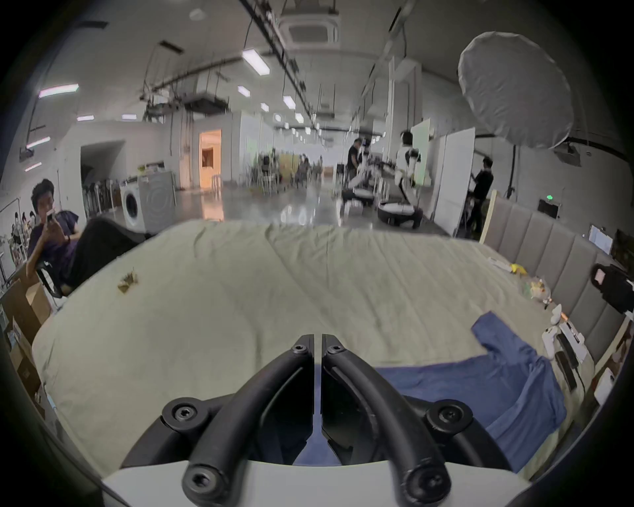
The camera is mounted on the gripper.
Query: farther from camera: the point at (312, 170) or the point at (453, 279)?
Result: The point at (312, 170)
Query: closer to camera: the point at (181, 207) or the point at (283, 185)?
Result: The point at (181, 207)
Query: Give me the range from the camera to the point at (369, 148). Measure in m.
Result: 3.54 metres
